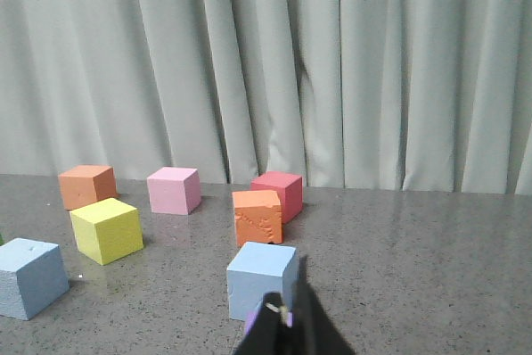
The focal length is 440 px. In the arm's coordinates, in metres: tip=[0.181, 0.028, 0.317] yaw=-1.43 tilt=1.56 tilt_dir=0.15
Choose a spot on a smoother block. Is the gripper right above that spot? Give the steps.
Smoother block: at (32, 271)
Where the gripper would land: below the image
Gap right in the image ≈ -0.276 m
Gap up in the image ≈ 0.304 m
Image right, in the arm's axes = (cos(yaw), sin(yaw)) = (cos(-1.43), sin(-1.43)) = (0.140, -0.990)
Image up, in the arm's axes = (-sin(yaw), cos(yaw)) = (0.990, 0.140)
Move = gap right * image right + gap up * image up = -0.276 * (0.140, -0.990) + 0.304 * (0.990, 0.140) = (0.262, 0.316) m
Goal = tip + move = (0.181, 0.028) + (0.262, 0.316) = (0.443, 0.344) m
Length of the move = sqrt(0.262^2 + 0.316^2) = 0.410 m
Lined up (within 0.02 m)? 0.410 >= 0.02, so no
